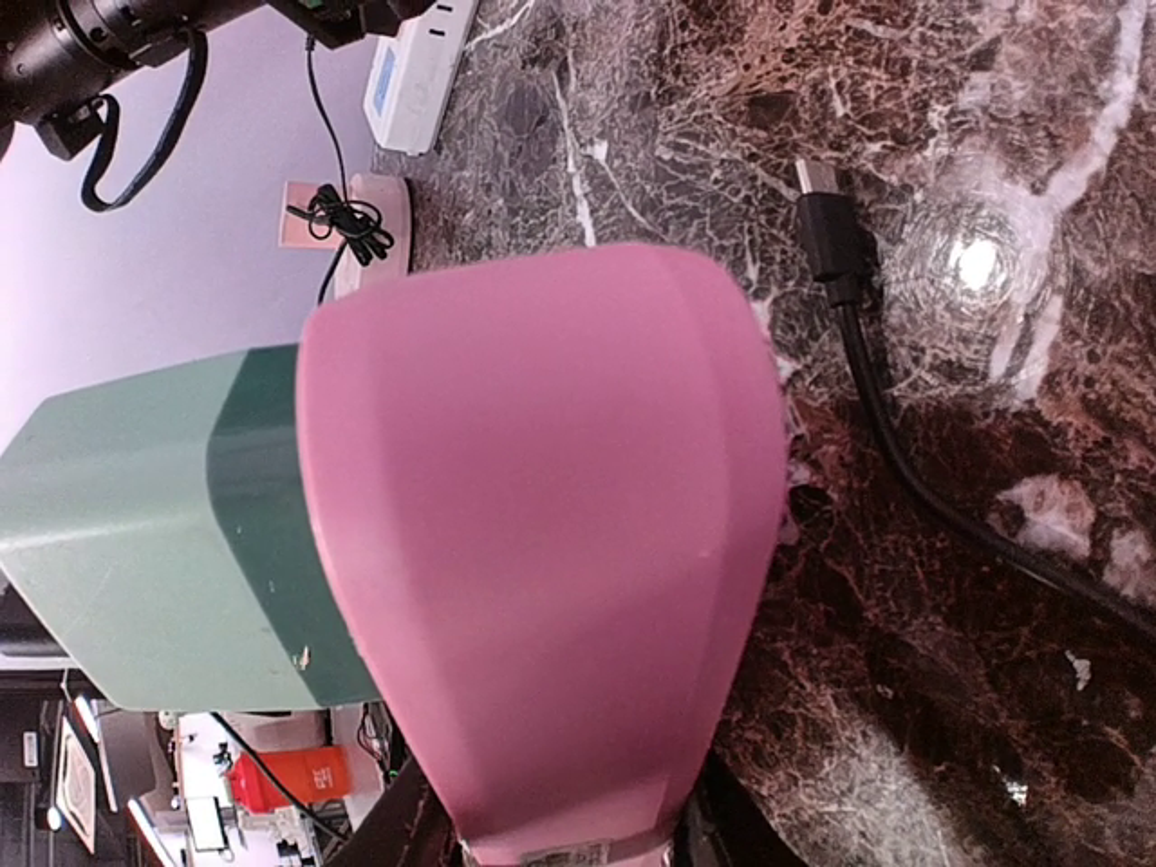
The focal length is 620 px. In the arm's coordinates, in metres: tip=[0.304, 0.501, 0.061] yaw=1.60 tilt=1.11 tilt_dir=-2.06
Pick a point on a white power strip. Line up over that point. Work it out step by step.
White power strip: at (416, 64)
Spot straight below the gripper: (758, 686)
Offset right in the picture ≈ -0.172 m
Offset up in the picture ≈ 0.233 m
Picture right, in the arm's axes = (cos(yaw), sin(yaw)) = (cos(1.60), sin(1.60)) = (-0.029, 1.000)
Picture up, in the arm's axes = (-sin(yaw), cos(yaw)) = (-1.000, -0.029)
Move = offset right * picture right + offset up * picture up = -0.172 * (-0.029, 1.000) + 0.233 * (-1.000, -0.029) = (-0.228, -0.179) m
Goal = tip + move = (0.304, 0.501) + (-0.228, -0.179) = (0.076, 0.322) m
Length of the move = sqrt((-0.228)^2 + (-0.179)^2) = 0.290 m
Lined up before moving (within 0.02 m)? 0.290 >= 0.02, so no
